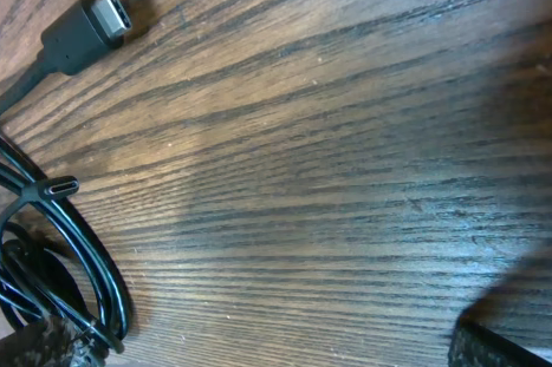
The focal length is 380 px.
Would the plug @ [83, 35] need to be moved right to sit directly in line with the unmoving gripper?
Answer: Yes.
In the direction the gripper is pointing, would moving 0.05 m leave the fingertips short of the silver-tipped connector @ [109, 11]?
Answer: No.
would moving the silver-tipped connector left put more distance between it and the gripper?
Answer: Yes.
